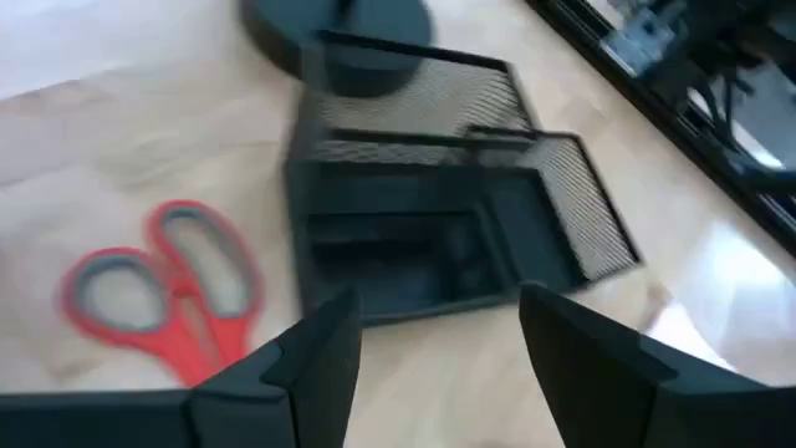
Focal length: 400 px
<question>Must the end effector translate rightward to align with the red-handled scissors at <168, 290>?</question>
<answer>no</answer>
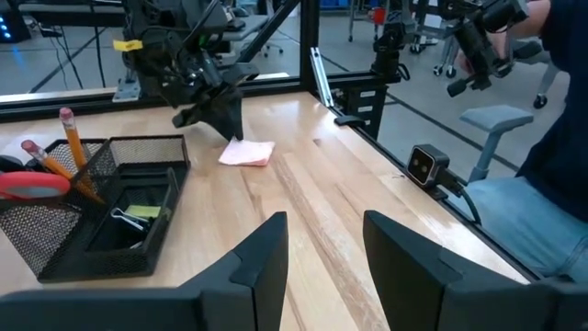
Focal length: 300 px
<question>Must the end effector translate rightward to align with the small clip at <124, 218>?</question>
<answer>no</answer>
